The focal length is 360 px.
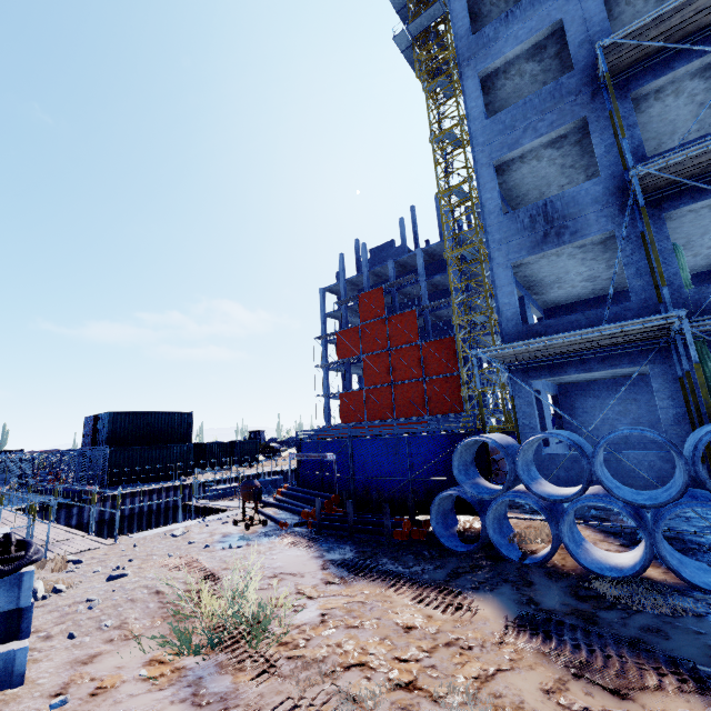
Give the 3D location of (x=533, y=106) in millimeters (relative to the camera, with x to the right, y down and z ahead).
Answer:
(6121, -8561, 12203)

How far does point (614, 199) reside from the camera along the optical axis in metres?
10.4

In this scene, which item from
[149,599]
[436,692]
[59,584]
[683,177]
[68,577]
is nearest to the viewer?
[436,692]

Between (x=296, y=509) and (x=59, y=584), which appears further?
(x=296, y=509)

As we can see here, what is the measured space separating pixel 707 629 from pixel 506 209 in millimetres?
15322

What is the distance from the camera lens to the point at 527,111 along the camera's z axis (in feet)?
40.4

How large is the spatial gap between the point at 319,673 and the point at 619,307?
433 inches

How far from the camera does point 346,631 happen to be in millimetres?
4574

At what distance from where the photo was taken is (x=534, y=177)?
47.6 ft

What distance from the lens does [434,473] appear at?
9211 millimetres

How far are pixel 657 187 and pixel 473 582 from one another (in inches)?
426

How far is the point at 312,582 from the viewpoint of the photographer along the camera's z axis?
6.50 metres

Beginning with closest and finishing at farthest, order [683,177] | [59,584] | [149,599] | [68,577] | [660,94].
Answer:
[149,599] → [59,584] → [68,577] → [683,177] → [660,94]

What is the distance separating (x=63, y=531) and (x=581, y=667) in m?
14.2

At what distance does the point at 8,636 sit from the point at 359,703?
4028 mm

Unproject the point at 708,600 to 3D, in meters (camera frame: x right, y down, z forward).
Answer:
(4.63, 3.22, 4.67)

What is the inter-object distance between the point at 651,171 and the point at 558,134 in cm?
452

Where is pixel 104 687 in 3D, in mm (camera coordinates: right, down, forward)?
(-2765, 3660, 3924)

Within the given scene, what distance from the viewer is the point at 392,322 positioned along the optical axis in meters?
41.2

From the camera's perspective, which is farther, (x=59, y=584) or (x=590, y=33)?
(x=590, y=33)

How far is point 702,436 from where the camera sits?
17.4 ft

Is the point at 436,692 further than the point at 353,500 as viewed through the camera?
No

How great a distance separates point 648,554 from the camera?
5266mm
